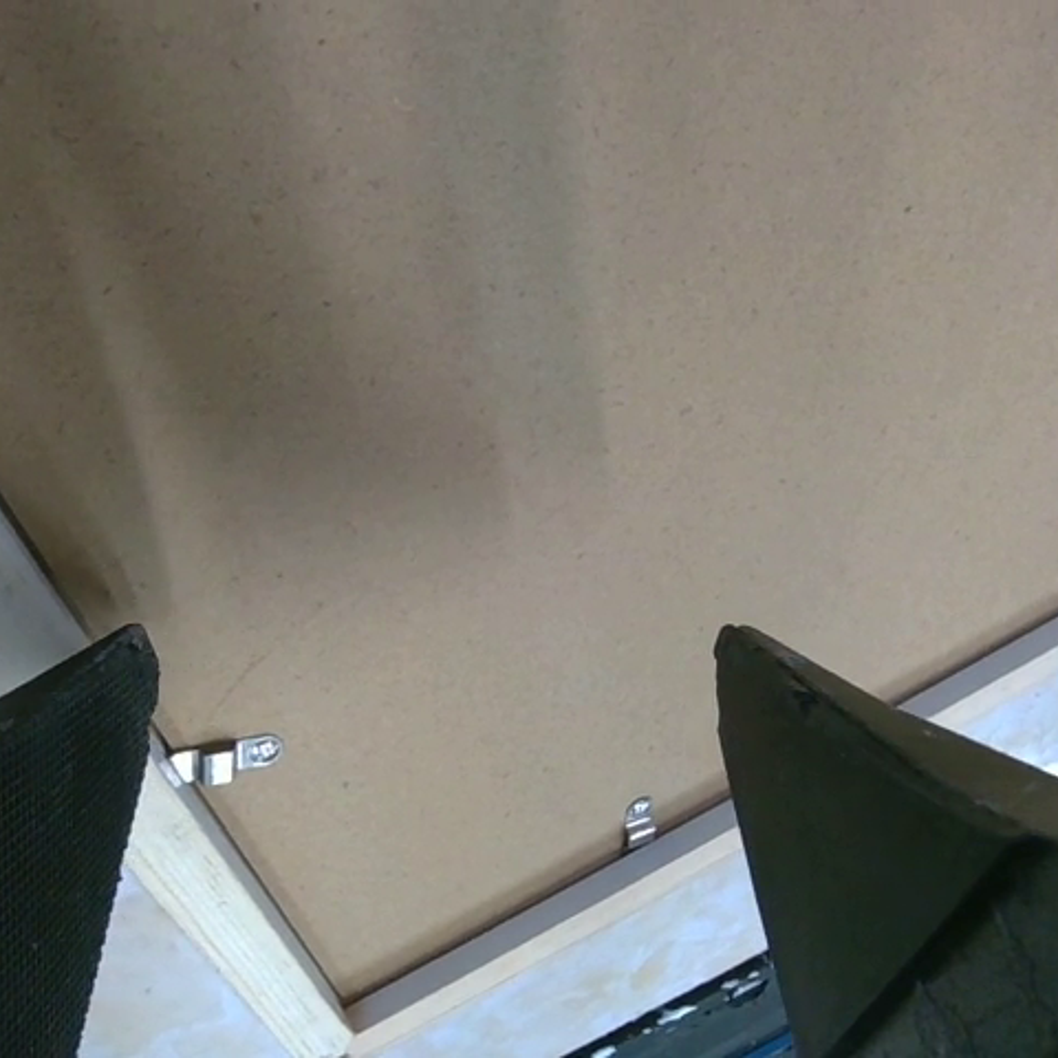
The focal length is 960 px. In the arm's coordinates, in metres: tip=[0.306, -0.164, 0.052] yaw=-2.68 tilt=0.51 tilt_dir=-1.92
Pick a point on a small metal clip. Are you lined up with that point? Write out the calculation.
Small metal clip: at (638, 821)
Going straight down, the gripper lands at: (368, 549)
Offset right in the picture ≈ 0.078 m
Offset up in the picture ≈ -0.111 m
Picture right, in the arm's axes = (cos(yaw), sin(yaw)) = (cos(-2.68), sin(-2.68)) = (-0.895, -0.445)
Picture up, in the arm's axes = (-sin(yaw), cos(yaw)) = (0.445, -0.895)
Move = offset right * picture right + offset up * picture up = 0.078 * (-0.895, -0.445) + (-0.111) * (0.445, -0.895) = (-0.119, 0.065) m
Target = tip + move = (0.306, -0.164) + (-0.119, 0.065) = (0.187, -0.099) m
Length of the move = sqrt((-0.119)^2 + 0.065^2) = 0.136 m
Lined up (within 0.02 m)? 0.136 >= 0.02, so no
